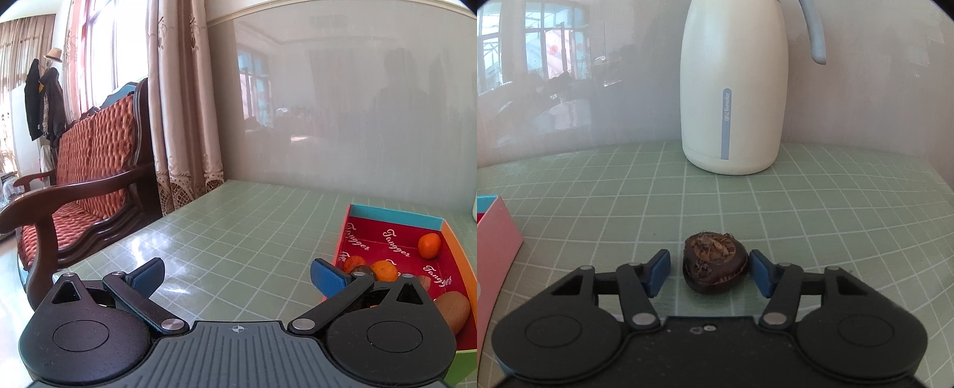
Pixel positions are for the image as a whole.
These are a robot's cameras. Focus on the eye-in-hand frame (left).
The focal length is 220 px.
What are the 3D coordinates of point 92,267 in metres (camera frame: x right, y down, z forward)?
(-0.226, 0.096, 0.282)

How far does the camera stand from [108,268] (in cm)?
28.3

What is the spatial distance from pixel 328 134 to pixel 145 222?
64.6cm

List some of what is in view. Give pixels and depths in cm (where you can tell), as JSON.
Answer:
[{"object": "red-lined box", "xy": [393, 218], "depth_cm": 27.3}, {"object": "tangerine", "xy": [429, 245]}, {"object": "tan-brown oblong fruit", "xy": [453, 311]}]

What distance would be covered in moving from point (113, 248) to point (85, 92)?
179.2 centimetres

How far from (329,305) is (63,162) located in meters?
1.885

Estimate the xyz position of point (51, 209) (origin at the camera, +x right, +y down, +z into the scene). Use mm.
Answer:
(-491, 9, 433)

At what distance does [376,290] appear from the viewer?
3.14 inches

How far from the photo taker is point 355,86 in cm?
42.4

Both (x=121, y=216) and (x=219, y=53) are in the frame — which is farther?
(x=121, y=216)

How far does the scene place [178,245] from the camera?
0.343 meters

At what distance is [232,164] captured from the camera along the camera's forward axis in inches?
27.61

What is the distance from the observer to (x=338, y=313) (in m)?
0.065

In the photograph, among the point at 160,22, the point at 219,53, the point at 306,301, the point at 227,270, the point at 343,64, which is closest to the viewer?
the point at 306,301

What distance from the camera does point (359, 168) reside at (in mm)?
489

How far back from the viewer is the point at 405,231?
266 millimetres

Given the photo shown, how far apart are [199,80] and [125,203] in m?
0.488

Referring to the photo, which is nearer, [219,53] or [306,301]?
[306,301]
